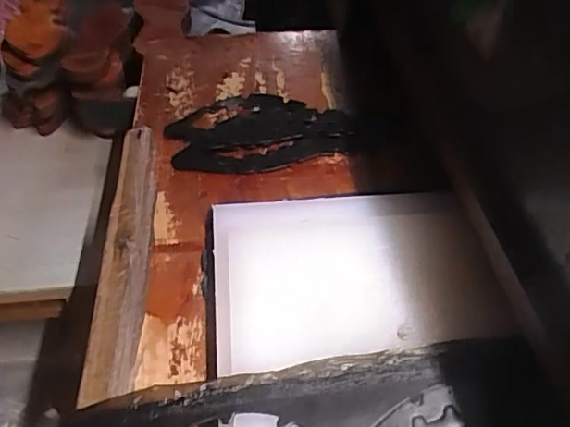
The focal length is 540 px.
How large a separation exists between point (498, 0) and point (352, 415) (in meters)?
0.344

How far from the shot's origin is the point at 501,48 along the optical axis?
1.616ft

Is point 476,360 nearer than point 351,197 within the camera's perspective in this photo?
Yes

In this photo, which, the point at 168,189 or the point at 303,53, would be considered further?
the point at 303,53

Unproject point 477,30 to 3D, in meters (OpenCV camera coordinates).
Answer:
(0.167, -0.160, 0.477)

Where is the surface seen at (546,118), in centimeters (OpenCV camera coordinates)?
(27.5, -10.0, 58.0)

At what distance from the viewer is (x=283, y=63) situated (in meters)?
0.843

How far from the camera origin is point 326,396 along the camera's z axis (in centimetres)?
40.3

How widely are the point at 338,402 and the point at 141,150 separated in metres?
0.393

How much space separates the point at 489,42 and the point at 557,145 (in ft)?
0.613

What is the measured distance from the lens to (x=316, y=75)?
817 millimetres

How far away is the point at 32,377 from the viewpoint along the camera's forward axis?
1.126m

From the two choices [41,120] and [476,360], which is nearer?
[476,360]

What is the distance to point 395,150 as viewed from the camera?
0.666m

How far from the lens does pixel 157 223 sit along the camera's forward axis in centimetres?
60.0

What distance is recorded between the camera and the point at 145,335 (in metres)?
0.488

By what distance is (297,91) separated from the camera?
2.684 ft

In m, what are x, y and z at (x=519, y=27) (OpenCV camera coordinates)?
(0.202, -0.161, 0.473)

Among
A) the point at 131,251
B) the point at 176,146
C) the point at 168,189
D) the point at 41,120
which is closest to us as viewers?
the point at 131,251

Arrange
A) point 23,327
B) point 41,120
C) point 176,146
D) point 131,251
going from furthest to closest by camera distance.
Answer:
point 23,327
point 41,120
point 176,146
point 131,251

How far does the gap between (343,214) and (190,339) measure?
0.190 meters

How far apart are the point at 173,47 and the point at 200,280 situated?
1.688 feet

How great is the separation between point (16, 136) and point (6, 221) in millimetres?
243
